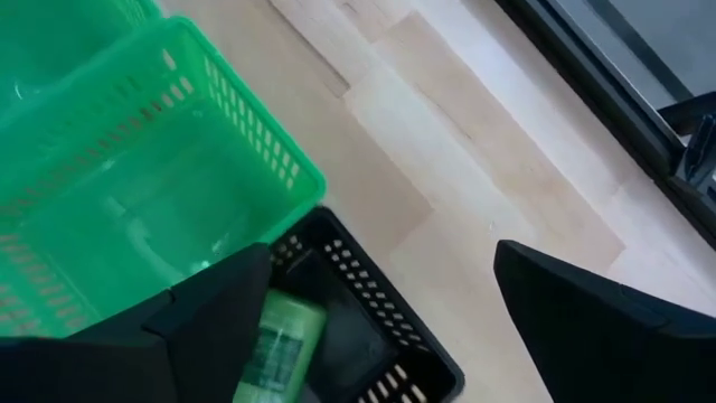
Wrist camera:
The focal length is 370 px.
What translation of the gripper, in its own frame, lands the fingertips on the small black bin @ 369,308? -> Left: 0.3 centimeters, down: 7.9 centimeters and forward: 8.4 centimeters.
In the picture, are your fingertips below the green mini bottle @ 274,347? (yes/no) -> No.
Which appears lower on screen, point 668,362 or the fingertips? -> Point 668,362.
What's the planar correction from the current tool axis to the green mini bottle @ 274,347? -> Left: 5.2 centimeters and down: 8.0 centimeters.
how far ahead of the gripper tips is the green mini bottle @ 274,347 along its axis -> About 5.2 centimeters.
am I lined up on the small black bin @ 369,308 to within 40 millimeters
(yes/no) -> No.
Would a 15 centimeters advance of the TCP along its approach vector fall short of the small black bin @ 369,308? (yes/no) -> No.
